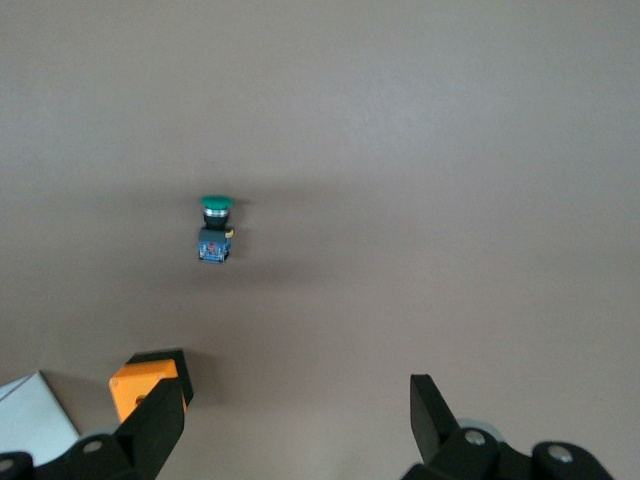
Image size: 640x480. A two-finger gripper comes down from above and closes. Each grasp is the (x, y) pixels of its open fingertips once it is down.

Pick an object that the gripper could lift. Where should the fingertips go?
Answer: [[195, 225], [241, 232]]

